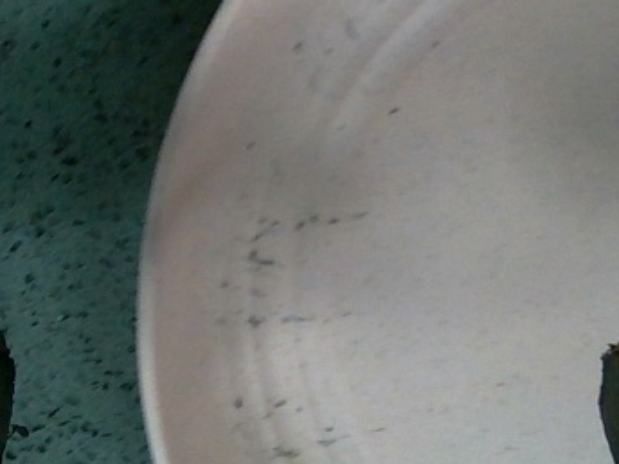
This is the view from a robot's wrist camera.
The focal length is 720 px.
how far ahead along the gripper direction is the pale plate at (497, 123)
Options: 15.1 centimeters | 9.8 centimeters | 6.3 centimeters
6.3 centimeters
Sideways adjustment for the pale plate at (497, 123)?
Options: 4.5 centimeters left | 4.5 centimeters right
4.5 centimeters right
